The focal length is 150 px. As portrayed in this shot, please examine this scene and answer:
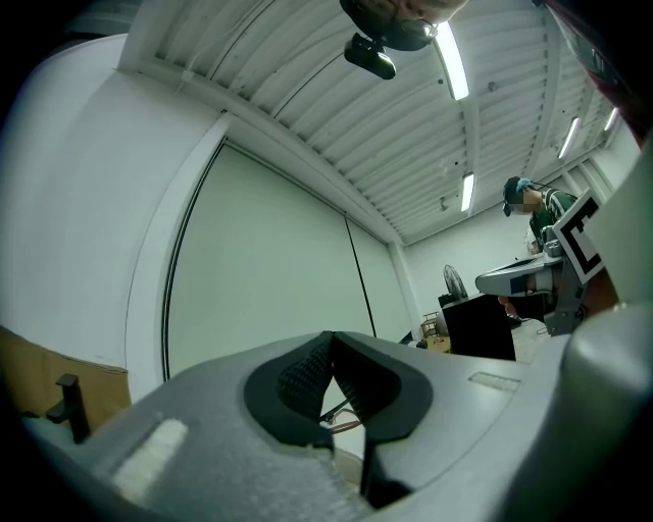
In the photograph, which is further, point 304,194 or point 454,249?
point 454,249

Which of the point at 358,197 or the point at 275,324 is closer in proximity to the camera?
the point at 275,324

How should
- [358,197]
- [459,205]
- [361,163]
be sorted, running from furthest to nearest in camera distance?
[459,205], [358,197], [361,163]

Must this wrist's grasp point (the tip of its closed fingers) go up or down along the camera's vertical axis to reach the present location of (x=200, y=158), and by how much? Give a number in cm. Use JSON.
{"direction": "up", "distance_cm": 57.8}

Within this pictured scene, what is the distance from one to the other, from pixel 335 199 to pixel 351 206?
1.034 feet

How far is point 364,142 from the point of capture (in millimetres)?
1538

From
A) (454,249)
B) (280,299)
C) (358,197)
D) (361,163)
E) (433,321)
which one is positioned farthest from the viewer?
(454,249)

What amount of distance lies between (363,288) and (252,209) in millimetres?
1445

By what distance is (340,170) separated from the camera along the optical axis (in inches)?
74.88

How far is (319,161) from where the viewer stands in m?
1.573

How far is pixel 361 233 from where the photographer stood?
97.57 inches

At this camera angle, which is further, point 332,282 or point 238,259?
point 332,282

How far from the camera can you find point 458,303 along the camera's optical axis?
2.233ft

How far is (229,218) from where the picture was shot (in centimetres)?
84.2

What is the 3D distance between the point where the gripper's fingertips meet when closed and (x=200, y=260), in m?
0.834

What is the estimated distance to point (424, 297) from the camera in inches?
129.91

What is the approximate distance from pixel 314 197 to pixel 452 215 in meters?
3.647

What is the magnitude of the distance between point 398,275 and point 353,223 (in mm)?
1647

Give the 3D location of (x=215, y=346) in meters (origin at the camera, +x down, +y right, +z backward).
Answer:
(0.396, -0.505, -0.549)

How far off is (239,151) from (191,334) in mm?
1418

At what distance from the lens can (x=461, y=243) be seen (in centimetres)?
314.9

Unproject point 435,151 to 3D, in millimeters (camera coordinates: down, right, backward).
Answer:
(-1522, 1517, -1653)

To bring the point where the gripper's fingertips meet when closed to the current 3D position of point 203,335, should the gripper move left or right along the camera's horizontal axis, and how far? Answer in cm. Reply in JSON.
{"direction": "left", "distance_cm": 55.7}

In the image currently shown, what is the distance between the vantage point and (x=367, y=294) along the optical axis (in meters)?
1.816

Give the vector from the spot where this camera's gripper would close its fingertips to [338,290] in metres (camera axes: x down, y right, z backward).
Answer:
(0.240, 0.089, -1.300)

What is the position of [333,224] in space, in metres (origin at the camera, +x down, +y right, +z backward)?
(-0.413, 0.064, -1.845)

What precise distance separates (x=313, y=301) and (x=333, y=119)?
69.58 inches
